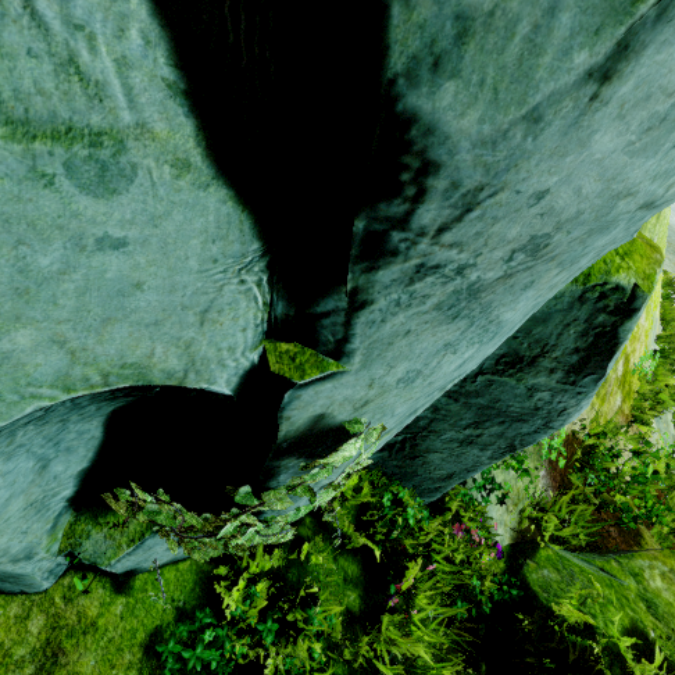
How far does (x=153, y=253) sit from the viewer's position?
1297mm

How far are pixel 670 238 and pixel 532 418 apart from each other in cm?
1452

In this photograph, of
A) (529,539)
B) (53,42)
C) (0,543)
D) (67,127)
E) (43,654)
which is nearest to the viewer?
(53,42)

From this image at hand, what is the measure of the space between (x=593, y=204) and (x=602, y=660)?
3.88m

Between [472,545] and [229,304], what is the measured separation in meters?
4.03

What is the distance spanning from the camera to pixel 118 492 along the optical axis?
244 centimetres

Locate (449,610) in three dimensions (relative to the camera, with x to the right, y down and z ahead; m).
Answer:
(0.92, 2.21, 3.70)

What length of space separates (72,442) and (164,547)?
3.92 ft

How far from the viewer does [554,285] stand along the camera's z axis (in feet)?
6.87

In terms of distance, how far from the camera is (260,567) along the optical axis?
340 centimetres

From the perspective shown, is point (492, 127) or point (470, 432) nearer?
point (492, 127)

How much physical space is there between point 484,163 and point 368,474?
3365mm

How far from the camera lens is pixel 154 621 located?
3.11m

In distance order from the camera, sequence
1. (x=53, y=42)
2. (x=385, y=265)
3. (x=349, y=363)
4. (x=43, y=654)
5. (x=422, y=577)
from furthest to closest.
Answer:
(x=422, y=577)
(x=43, y=654)
(x=349, y=363)
(x=385, y=265)
(x=53, y=42)

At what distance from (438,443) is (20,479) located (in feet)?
9.14

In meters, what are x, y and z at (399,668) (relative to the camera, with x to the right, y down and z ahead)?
(0.51, 2.62, 3.66)

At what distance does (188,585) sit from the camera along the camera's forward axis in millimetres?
3284

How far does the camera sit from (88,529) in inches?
112

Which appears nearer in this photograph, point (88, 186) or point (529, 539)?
point (88, 186)

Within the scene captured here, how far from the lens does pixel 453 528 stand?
442cm

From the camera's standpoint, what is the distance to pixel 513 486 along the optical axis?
5.00m

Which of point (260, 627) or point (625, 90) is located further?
point (260, 627)

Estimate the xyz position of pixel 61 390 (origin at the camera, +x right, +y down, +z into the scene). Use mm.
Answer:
(-861, 163, 1447)
